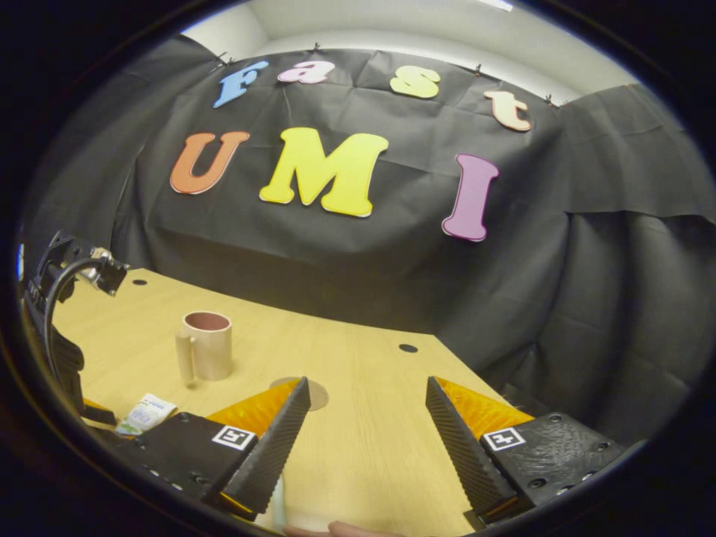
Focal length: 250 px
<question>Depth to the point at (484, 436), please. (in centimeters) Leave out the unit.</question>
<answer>6.1</answer>
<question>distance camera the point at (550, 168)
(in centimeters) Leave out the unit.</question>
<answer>61.4</answer>
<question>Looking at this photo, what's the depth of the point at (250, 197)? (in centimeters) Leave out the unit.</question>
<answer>69.0</answer>
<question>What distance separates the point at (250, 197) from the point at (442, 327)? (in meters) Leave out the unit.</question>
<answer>0.788</answer>
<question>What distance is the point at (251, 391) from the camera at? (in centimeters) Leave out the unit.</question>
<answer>30.0</answer>
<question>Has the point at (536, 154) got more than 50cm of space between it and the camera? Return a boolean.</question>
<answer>true</answer>
